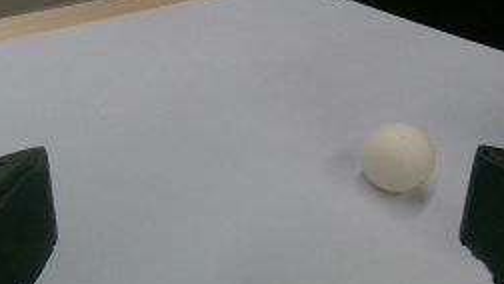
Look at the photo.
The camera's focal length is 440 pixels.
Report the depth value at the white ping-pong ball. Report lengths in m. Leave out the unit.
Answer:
0.232
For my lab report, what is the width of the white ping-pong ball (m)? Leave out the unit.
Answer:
0.037
